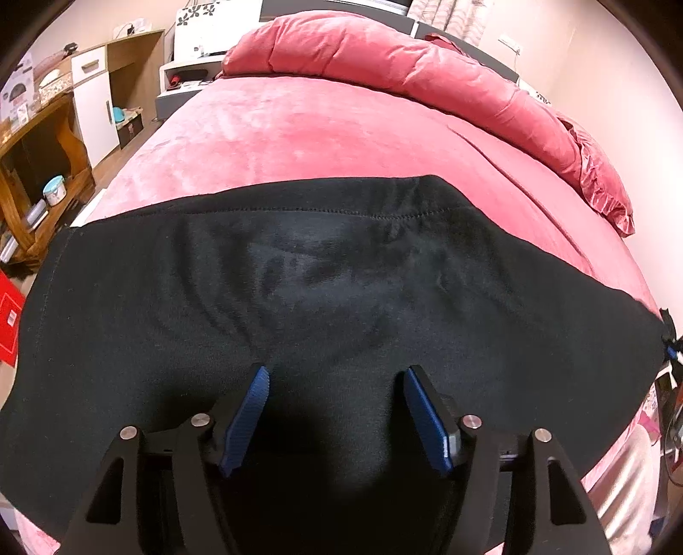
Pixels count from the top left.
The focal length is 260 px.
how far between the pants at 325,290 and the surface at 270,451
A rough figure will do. It's about 8 cm.
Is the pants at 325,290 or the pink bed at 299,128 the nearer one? The pants, it seems.
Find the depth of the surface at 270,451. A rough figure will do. The depth is 9 cm.
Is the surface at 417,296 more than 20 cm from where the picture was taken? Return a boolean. False
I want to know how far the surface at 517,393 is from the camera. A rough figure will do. It's roughly 11 cm from the lens.
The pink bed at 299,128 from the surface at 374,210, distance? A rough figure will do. Best guess: 19 cm.
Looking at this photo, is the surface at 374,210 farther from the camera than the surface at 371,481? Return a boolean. True
